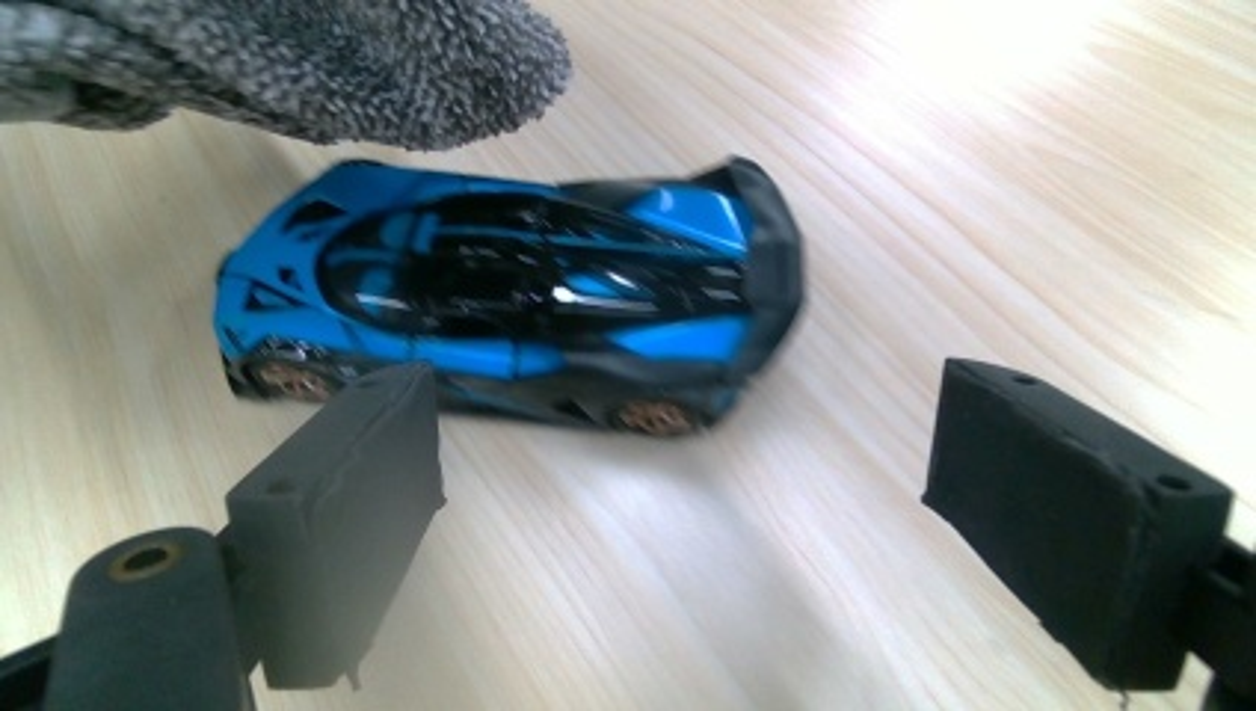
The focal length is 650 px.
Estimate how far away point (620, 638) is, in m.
0.14
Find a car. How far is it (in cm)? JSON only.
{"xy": [590, 300], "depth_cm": 14.8}
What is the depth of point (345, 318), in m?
0.15
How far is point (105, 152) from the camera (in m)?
0.22
